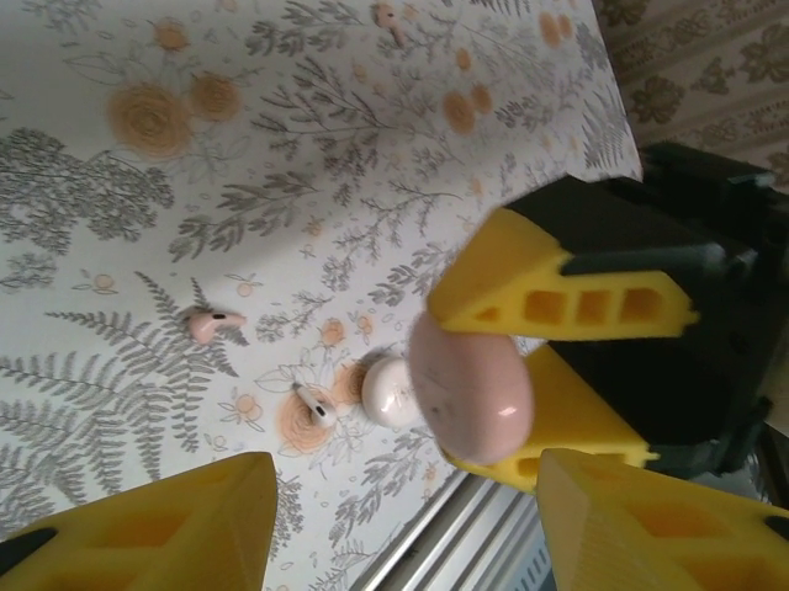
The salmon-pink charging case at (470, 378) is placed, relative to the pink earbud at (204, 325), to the right in this shot.
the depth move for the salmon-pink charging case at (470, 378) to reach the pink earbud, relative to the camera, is farther
